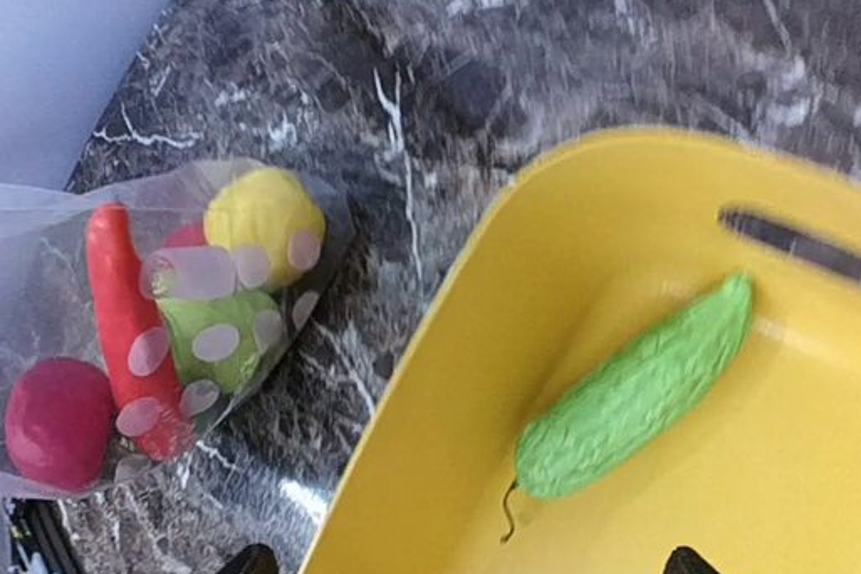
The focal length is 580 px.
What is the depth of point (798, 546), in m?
0.209
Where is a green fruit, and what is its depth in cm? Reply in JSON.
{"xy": [660, 376], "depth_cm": 22.2}
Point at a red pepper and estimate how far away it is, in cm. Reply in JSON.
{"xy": [145, 390], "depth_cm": 26.7}
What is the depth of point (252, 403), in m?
0.374
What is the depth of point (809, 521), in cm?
20.9
